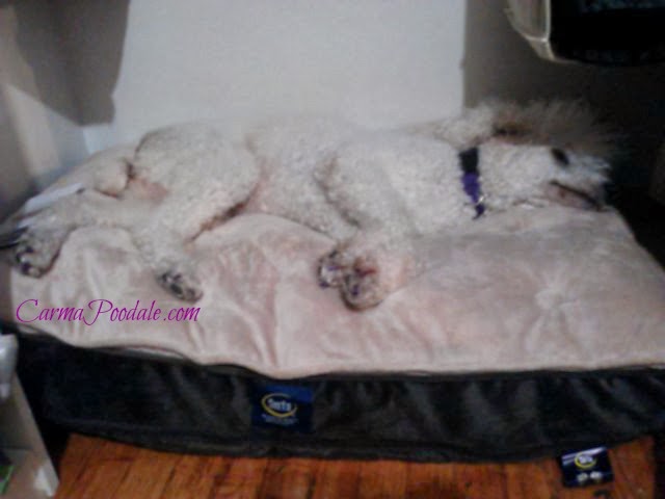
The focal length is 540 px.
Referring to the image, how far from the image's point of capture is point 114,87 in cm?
170

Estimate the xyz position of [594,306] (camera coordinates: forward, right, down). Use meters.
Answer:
(1.03, 0.50, 0.11)

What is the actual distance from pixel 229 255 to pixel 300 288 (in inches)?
7.4

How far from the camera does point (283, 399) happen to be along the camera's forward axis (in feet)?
3.37

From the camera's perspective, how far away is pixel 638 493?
105 centimetres

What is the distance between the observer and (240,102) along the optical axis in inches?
66.6

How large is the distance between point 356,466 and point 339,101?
1.05 meters

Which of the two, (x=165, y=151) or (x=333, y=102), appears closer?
(x=165, y=151)

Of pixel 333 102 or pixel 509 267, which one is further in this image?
pixel 333 102

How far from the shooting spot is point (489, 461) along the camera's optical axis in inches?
43.4

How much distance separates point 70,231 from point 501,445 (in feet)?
3.37

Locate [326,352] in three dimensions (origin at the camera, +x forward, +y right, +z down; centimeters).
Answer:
(100, -1, 19)

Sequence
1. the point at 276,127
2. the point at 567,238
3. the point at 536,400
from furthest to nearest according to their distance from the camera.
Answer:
the point at 276,127, the point at 567,238, the point at 536,400

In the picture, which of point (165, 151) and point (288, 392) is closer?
point (288, 392)

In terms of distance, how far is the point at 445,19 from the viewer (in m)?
1.52

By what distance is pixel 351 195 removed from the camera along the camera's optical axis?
125 cm

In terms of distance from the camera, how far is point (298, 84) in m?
1.65

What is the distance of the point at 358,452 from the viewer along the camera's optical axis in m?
1.11

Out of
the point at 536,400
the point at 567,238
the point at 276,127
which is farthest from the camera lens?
the point at 276,127

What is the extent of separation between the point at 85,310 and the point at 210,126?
2.13 feet

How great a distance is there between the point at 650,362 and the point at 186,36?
1439mm

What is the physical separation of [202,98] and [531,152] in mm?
990

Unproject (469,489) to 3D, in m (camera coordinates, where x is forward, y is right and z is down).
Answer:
(1.06, 0.27, 0.47)
